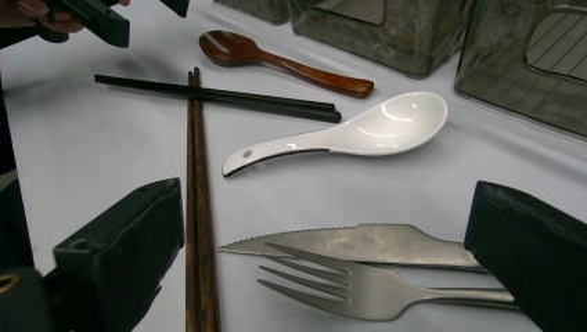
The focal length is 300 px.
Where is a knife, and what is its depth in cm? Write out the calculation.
Pixel: (398, 245)
Edge pixels: (351, 260), (353, 227)
Size in pixels = √((353 − 351)² + (260 − 227)²) = 33 px
Actual size ≈ 1.6 cm
Distance from the camera = focal length × actual size / size in pixels = 300 × 1.6 / 33 = 14.5 cm
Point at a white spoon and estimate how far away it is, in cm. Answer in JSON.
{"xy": [398, 125], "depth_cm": 17.4}
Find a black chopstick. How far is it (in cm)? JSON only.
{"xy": [319, 111], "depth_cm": 20.6}
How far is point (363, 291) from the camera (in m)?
0.128
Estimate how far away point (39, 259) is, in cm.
17.3
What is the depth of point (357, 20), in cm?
22.4
